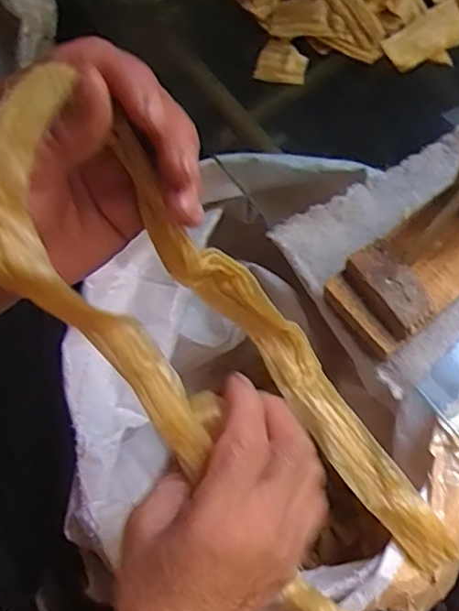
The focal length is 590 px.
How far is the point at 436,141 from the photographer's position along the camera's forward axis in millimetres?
406

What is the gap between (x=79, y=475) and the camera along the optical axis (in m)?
0.406

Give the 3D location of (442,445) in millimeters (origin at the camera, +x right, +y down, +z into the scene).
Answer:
(132, 86, 344)

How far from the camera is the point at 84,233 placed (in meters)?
0.285

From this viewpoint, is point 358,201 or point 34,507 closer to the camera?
point 358,201

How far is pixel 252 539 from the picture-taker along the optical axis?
247mm

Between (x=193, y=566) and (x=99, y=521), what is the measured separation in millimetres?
167

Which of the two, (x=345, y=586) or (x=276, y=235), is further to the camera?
(x=276, y=235)

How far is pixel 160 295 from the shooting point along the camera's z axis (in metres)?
0.461

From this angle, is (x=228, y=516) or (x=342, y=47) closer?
(x=228, y=516)

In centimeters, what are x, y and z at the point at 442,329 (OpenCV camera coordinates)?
(13.4, 1.5, 35.8)

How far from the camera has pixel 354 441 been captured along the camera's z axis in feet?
1.086

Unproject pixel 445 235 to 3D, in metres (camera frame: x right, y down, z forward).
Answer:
(0.134, -0.043, 0.358)

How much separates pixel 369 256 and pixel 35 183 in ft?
0.623

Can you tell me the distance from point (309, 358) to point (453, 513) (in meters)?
0.132

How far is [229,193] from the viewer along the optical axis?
460mm

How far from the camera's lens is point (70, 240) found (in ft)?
0.935

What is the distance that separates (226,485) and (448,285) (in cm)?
19.3

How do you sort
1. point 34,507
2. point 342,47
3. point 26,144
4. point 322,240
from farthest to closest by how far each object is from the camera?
point 34,507
point 342,47
point 322,240
point 26,144

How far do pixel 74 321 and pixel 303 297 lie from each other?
28.1 centimetres

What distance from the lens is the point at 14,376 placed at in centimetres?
50.0

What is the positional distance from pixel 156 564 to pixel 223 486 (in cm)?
4.5

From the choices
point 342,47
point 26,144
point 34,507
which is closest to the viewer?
point 26,144
